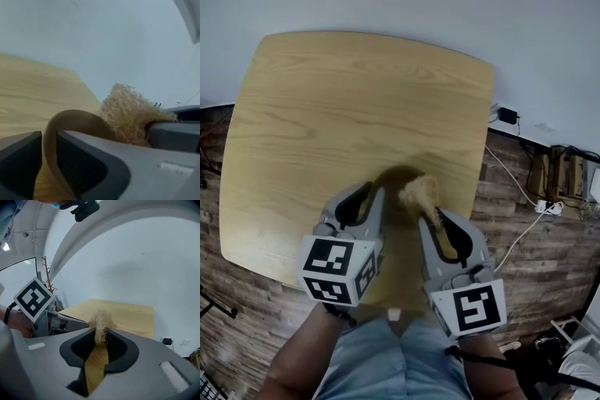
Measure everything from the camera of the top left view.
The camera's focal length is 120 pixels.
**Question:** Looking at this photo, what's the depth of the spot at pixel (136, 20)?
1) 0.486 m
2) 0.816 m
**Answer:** 1

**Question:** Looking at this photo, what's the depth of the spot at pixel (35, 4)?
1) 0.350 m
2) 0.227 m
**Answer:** 2

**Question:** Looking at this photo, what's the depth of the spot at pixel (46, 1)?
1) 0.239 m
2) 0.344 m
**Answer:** 1

